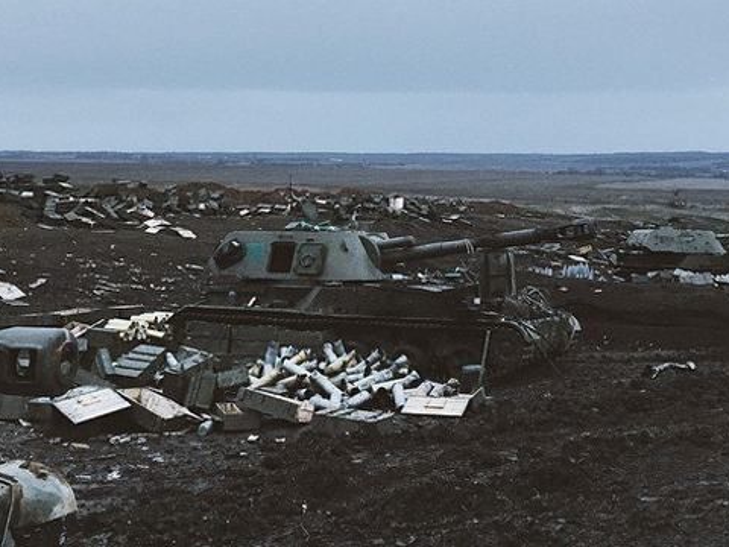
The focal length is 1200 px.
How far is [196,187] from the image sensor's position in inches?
2008

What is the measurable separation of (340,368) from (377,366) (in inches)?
22.7

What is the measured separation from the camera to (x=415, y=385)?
15.7m

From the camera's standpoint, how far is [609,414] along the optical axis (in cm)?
1387

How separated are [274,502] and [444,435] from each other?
3.11 m

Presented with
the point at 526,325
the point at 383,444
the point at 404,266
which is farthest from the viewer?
the point at 404,266

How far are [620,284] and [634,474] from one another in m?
17.5

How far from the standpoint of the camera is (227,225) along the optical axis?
39.1 m

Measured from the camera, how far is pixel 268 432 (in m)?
13.3

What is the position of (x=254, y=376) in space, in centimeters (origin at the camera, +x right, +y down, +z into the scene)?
(-142, 132, 1541)

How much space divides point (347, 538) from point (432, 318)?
304 inches

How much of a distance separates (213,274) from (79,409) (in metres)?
5.31

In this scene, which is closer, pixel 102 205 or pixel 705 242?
pixel 705 242

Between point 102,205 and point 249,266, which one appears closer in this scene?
point 249,266

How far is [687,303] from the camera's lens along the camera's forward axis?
24.6m

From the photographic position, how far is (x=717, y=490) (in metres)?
10.1

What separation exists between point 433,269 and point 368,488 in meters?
21.9

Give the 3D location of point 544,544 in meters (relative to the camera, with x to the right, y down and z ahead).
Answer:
(1.30, 1.96, 8.72)

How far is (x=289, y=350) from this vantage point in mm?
16292

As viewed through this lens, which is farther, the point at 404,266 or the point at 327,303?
the point at 404,266

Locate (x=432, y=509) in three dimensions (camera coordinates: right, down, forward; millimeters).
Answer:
(538, 1882, 9595)

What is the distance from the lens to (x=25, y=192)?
38361 millimetres

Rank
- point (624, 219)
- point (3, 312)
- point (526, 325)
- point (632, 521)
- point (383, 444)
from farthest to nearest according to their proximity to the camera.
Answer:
1. point (624, 219)
2. point (3, 312)
3. point (526, 325)
4. point (383, 444)
5. point (632, 521)
